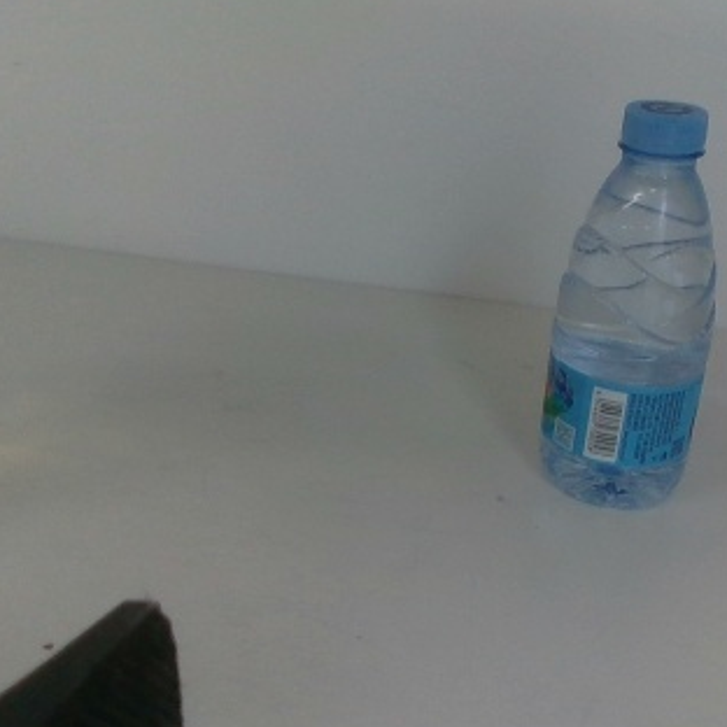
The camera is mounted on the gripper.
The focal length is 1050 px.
Which way does the bottle located at (637, 308) have to go in the picture to reach the blue cap located at (662, 122)? Up or down?
Answer:
up
Looking at this image, is the bottle located at (637, 308) too wide for a gripper whose fingers open to 4 cm?
Answer:
Yes
Please say which way the blue cap located at (662, 122) must be moved horizontally for it to be centred in this photo.
Answer:
left
Which lateral direction should the bottle located at (637, 308) be displaced in so that it is horizontally centred in the frame, the camera remaining stationary?
Answer:
left
